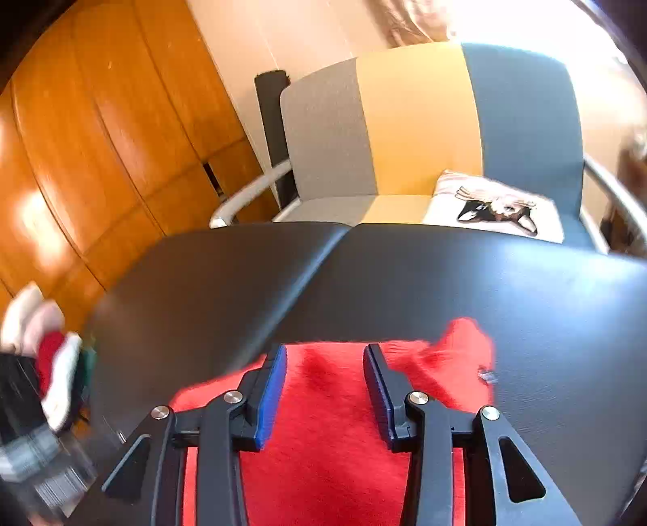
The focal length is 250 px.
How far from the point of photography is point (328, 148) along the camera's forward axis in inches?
33.50

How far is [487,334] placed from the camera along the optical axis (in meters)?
0.190

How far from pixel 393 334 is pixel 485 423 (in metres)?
0.175

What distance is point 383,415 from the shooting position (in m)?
0.074

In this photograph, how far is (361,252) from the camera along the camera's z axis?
1.110ft

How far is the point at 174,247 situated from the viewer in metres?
0.657

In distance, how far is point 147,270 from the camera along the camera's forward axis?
2.023 ft

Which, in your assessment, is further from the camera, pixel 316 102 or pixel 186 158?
pixel 186 158

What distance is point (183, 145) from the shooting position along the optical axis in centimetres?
95.0

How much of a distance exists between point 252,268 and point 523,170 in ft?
2.603

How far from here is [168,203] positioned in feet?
3.180

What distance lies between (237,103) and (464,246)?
141.4 centimetres

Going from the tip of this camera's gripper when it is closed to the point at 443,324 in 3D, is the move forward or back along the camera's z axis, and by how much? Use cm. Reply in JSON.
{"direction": "forward", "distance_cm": 8.8}

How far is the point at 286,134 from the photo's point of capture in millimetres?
912

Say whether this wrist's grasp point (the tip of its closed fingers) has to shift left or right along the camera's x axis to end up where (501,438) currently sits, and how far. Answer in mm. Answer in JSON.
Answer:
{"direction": "right", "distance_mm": 54}

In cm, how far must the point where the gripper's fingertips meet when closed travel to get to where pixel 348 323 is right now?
13.2

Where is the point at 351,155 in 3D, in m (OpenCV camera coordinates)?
(0.105, -0.463, 0.820)

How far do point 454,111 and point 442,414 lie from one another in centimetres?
81.0

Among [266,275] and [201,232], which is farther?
[201,232]

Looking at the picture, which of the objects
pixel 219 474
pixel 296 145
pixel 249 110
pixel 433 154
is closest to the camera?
pixel 219 474

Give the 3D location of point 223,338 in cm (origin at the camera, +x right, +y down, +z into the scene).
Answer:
(-13.0, 7.4, 29.8)

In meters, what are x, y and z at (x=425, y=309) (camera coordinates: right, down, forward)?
(0.105, 0.029, 0.237)

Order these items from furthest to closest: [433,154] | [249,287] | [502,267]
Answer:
[433,154], [249,287], [502,267]

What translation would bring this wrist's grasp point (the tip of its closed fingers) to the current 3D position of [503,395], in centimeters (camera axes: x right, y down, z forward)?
(14.5, 5.6, 1.7)

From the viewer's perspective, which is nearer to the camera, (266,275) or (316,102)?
(266,275)

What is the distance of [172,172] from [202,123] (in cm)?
32.9

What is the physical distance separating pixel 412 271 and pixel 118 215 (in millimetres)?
1136
